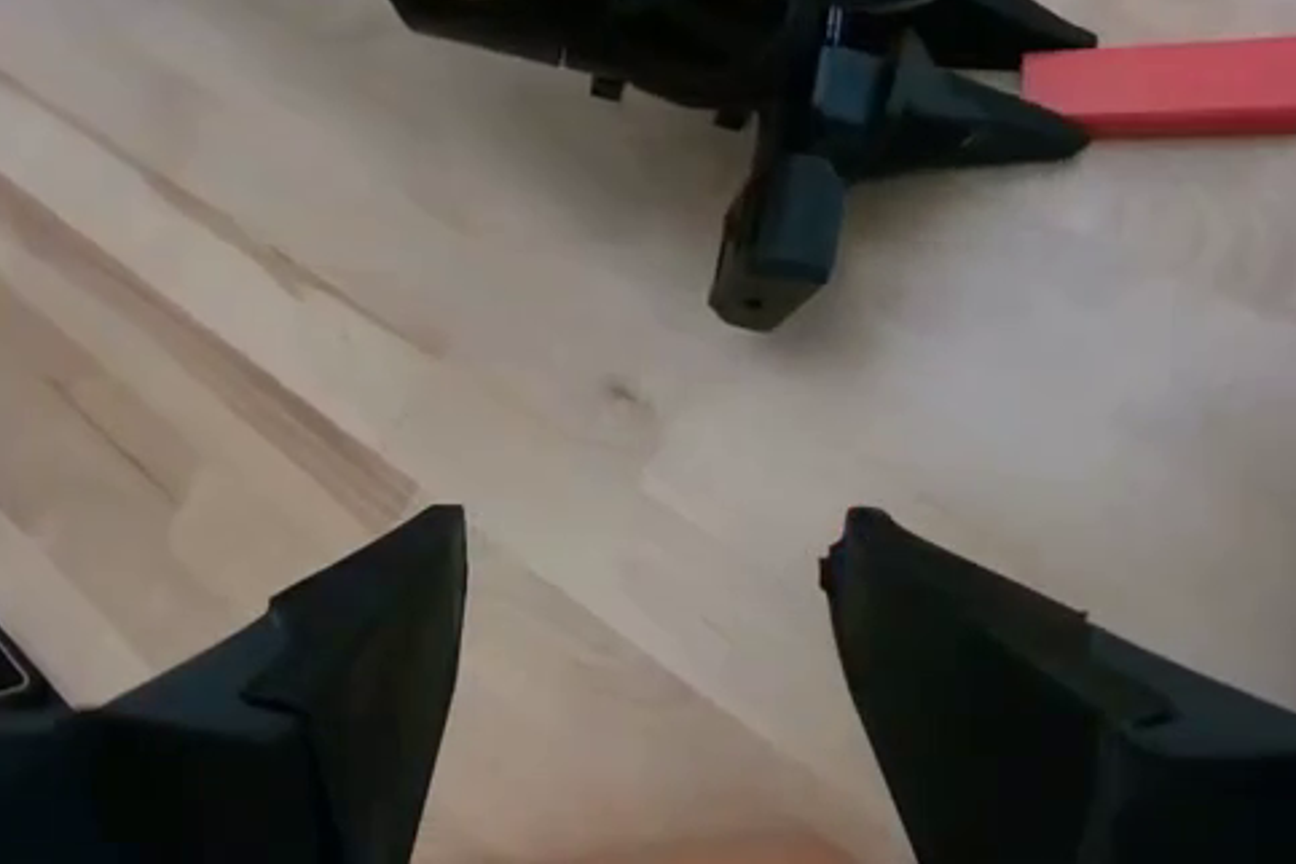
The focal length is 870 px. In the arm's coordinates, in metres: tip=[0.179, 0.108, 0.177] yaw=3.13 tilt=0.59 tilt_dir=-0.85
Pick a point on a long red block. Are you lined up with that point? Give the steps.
Long red block: pixel (1246, 87)
Where the gripper would land: (848, 483)
Offset right in the picture ~ 0.112 m
Offset up in the picture ~ 0.113 m
Picture right, in the arm's axes = (cos(yaw), sin(yaw)) = (cos(3.13), sin(3.13)) = (-1.000, 0.012)
Picture up, in the arm's axes = (-sin(yaw), cos(yaw)) = (-0.012, -1.000)
Move = offset right * picture right + offset up * picture up = 0.112 * (-1.000, 0.012) + 0.113 * (-0.012, -1.000) = (-0.113, -0.112) m
Target = tip + move = (0.179, 0.108) + (-0.113, -0.112) = (0.066, -0.004) m
Distance to move = sqrt((-0.113)**2 + (-0.112)**2) = 0.159 m
Lined up (within 0.02 m)? 0.159 >= 0.02, so no
